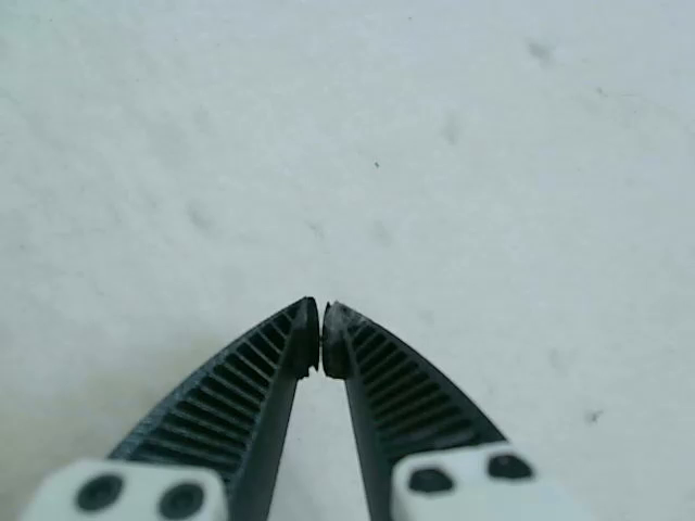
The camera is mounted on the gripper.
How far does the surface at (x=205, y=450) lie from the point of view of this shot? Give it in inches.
3.5 in.

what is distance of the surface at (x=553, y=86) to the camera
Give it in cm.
Depth: 23.0 cm.

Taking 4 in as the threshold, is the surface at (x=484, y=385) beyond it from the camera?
yep

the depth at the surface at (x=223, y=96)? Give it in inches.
7.7 in or so.

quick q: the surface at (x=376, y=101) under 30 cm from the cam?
yep

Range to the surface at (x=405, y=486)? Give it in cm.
Roughly 7.5 cm.

